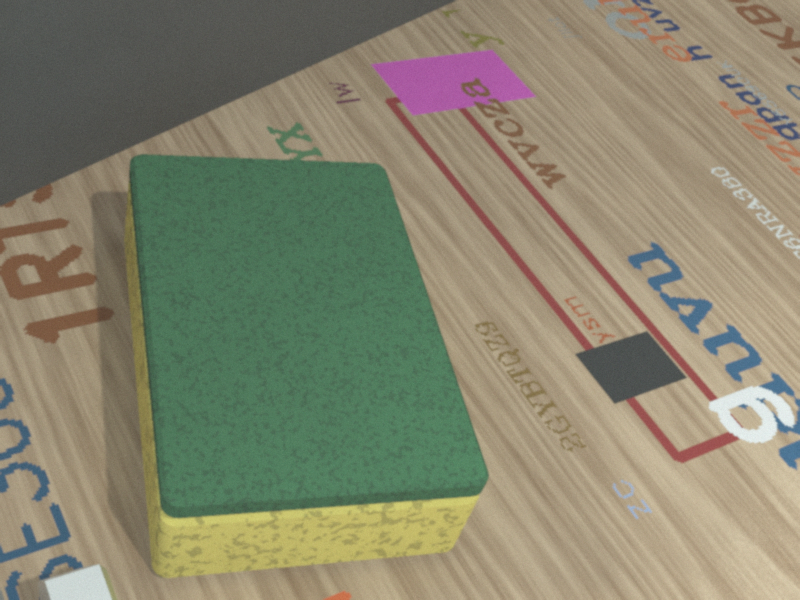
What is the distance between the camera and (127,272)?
0.273 m

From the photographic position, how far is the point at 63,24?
26.1cm

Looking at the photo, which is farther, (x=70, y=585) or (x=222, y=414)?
(x=222, y=414)

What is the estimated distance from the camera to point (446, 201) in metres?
0.331

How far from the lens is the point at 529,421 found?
0.901 feet

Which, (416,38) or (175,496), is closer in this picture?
(175,496)

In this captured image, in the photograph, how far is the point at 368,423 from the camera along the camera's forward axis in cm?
22.3

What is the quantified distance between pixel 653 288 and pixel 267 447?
6.23 inches

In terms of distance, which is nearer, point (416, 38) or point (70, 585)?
point (70, 585)

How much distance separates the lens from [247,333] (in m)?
0.232

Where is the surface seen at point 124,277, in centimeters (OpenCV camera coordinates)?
(-7.3, -0.6, 27.6)

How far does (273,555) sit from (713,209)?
0.214 metres

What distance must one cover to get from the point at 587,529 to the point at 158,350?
112 mm

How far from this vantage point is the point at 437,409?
0.230 m

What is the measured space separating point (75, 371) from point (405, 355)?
0.263 ft

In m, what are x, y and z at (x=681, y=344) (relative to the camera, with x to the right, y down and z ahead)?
(0.084, 0.013, 0.310)

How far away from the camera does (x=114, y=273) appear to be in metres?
0.276
